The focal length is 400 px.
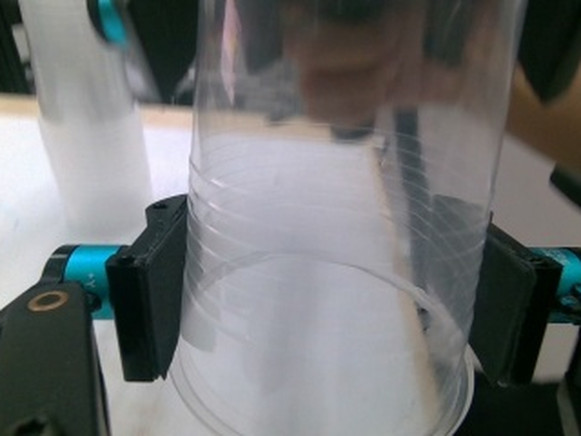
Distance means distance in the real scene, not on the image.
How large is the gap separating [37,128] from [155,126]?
0.455ft

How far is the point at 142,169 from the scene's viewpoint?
1.015 ft

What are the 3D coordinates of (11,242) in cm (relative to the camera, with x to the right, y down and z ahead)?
(-21.8, 1.9, 29.8)

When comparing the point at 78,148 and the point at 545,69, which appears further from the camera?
the point at 78,148

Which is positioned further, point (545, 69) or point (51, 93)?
point (51, 93)

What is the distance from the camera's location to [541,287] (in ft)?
0.26

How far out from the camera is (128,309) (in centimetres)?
7.4

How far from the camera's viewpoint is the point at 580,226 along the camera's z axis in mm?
1440

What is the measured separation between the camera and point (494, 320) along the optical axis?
0.09m

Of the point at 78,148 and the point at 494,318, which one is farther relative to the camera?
the point at 78,148

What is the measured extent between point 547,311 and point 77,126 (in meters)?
0.28

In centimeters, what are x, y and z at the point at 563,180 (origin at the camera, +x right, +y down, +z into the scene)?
(25.1, -3.4, 36.8)

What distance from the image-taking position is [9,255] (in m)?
0.29

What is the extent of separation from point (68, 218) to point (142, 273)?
0.29m

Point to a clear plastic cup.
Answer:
(329,273)

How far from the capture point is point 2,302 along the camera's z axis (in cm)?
25.0

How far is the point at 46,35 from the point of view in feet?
0.76

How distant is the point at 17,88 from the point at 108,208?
44.43 inches
